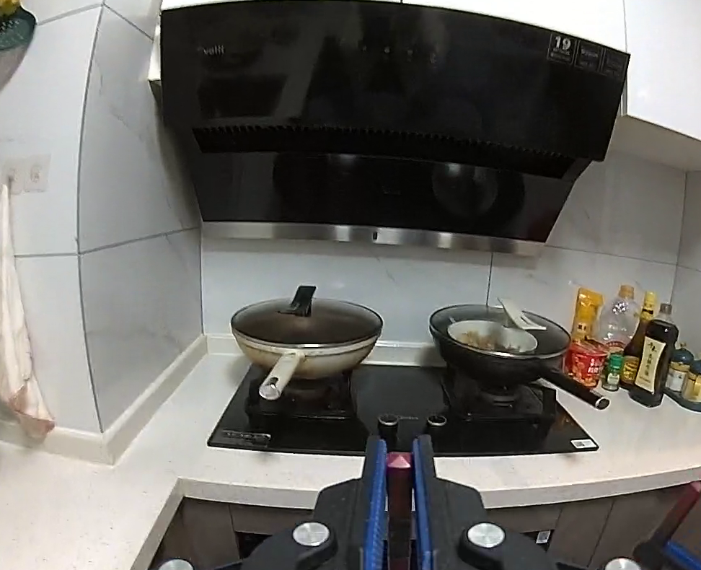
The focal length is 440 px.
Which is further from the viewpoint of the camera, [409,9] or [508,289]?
[508,289]

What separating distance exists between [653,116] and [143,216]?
1040 mm

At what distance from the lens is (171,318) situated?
0.979m

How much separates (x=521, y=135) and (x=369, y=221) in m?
0.423

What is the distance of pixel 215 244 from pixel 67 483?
0.741 m

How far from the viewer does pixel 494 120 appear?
77.6 cm

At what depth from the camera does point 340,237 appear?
110.8cm

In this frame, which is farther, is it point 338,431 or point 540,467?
point 338,431

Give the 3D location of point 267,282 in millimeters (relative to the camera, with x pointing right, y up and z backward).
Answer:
(-225, 9, -1188)

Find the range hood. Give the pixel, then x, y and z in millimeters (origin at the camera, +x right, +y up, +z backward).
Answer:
(391, 125), at (73, 305, -803)

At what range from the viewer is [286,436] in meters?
0.788

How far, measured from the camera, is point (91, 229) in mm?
624

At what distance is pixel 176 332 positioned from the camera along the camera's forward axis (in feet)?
3.330

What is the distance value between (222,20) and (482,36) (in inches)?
18.19

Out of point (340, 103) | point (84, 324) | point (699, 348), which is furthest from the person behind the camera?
point (699, 348)

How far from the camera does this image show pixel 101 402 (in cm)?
65.2

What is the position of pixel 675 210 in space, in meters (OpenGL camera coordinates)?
(1.019, 0.270, -1.125)

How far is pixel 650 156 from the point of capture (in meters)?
1.033
